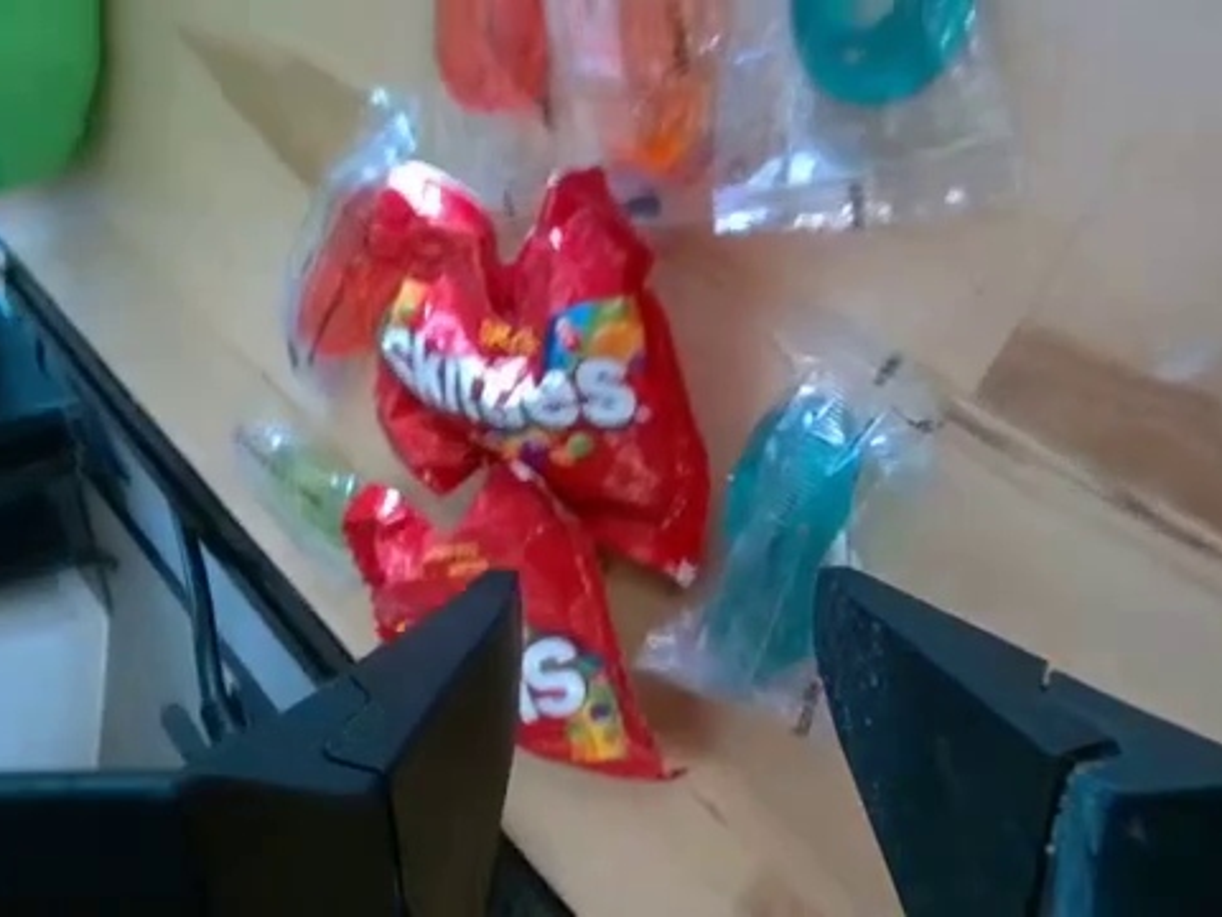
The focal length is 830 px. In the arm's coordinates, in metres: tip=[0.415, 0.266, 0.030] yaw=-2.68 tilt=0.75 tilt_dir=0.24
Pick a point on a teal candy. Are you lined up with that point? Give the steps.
Teal candy: at (874, 64)
Going straight down, the gripper lands at: (788, 552)
Offset right in the image ≈ 0.006 m
Offset up in the image ≈ 0.071 m
Image right, in the arm's axes = (cos(yaw), sin(yaw)) = (cos(-2.68), sin(-2.68)) = (-0.895, -0.445)
Image up, in the arm's axes = (-sin(yaw), cos(yaw)) = (0.445, -0.895)
Move = offset right × image right + offset up × image up = 0.006 × (-0.895, -0.445) + 0.071 × (0.445, -0.895) = (0.026, -0.066) m
Target = tip + move = (0.415, 0.266) + (0.026, -0.066) = (0.441, 0.200) m
Distance to move = √(0.026² + (-0.066)²) = 0.071 m
Lined up (within 0.02 m)? 0.071 ≥ 0.02, so no
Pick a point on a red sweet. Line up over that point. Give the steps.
Red sweet: at (584, 729)
Going straight down, the gripper lands at: (788, 552)
Offset right in the image ≈ -0.032 m
Offset up in the image ≈ -0.038 m
Image right, in the arm's axes = (cos(yaw), sin(yaw)) = (cos(-2.68), sin(-2.68)) = (-0.895, -0.445)
Image up, in the arm's axes = (-sin(yaw), cos(yaw)) = (0.445, -0.895)
Move = offset right × image right + offset up × image up = -0.032 × (-0.895, -0.445) + (-0.038) × (0.445, -0.895) = (0.012, 0.048) m
Target = tip + move = (0.415, 0.266) + (0.012, 0.048) = (0.427, 0.314) m
Distance to move = √(0.012² + 0.048²) = 0.049 m
Lined up to begin with (within 0.02 m)? 0.049 ≥ 0.02, so no
